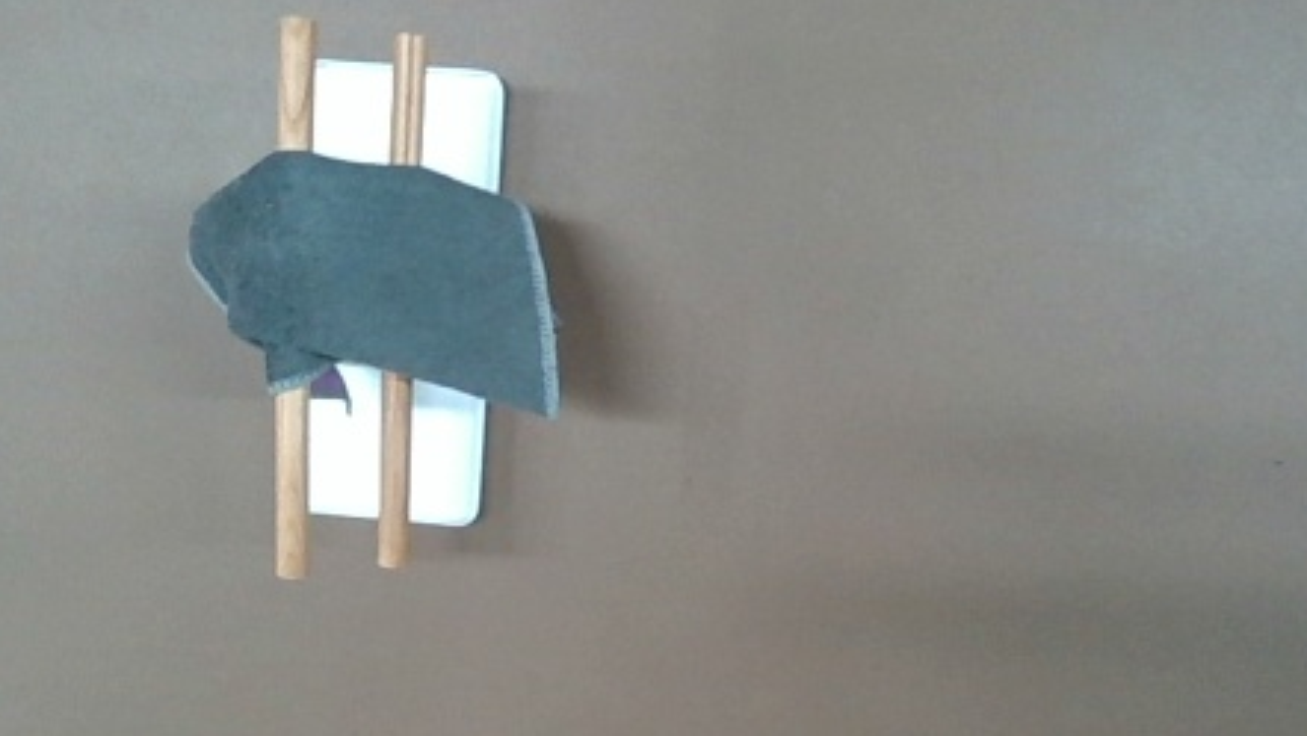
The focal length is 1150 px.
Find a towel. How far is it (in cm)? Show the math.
Position in the image: (391, 267)
Edges: (369, 365), (388, 168)
Apparent size = sqrt((388 - 369)^2 + (365 - 168)^2) = 198 px
Actual size: about 8.5 cm
Depth = focal length * actual size / apparent size = 1150 * 8.5 / 198 = 49.4 cm
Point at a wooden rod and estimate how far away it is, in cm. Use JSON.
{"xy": [412, 51], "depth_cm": 49.3}
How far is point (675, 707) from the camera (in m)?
0.650
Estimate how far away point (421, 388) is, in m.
0.621
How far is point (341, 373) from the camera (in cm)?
62.3
